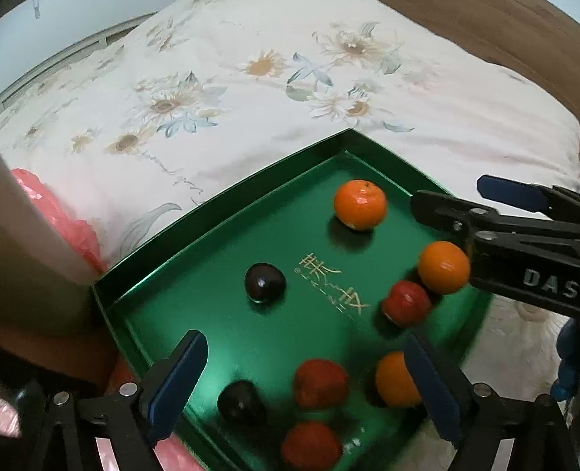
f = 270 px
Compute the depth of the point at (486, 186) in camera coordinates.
about 15.9 cm
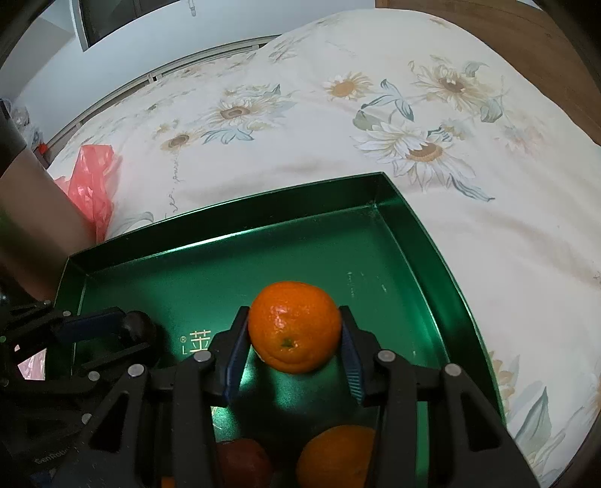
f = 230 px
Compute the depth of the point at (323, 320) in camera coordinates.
about 9.3 cm
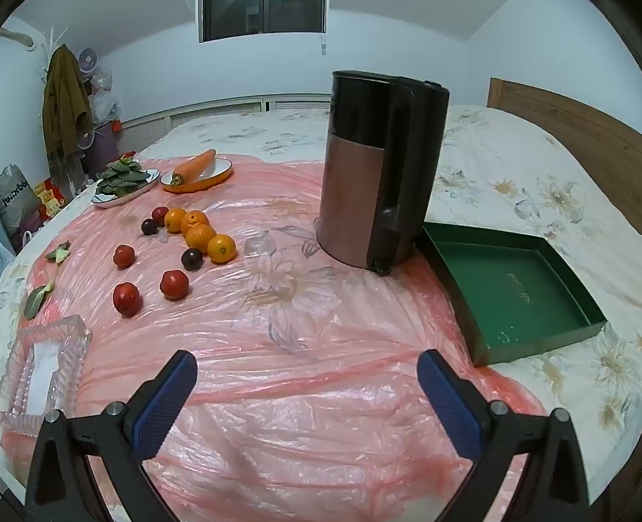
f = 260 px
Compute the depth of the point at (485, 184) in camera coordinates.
about 59.7 cm
